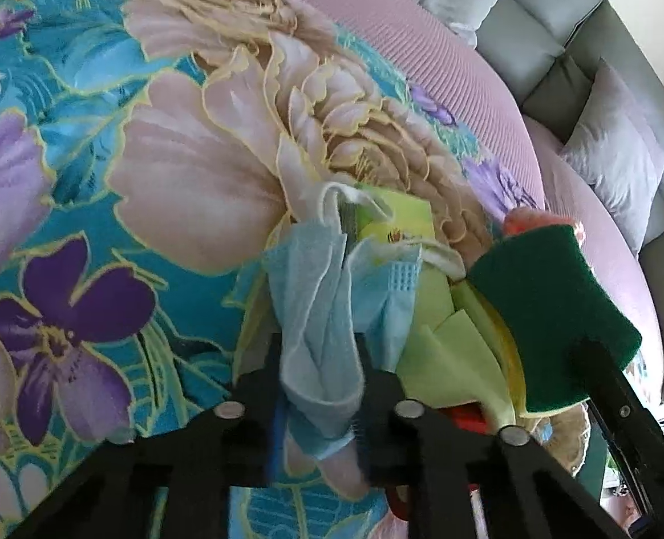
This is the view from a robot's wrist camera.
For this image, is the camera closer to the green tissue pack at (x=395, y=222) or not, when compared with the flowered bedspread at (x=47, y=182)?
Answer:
no
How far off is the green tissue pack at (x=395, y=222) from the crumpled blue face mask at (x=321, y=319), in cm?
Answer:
around 8 cm
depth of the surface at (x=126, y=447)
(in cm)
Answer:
around 6 cm
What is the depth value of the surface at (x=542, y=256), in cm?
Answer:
around 17 cm
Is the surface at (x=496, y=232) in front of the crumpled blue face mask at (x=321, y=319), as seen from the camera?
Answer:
no
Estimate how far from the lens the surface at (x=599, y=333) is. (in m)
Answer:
around 0.13 m
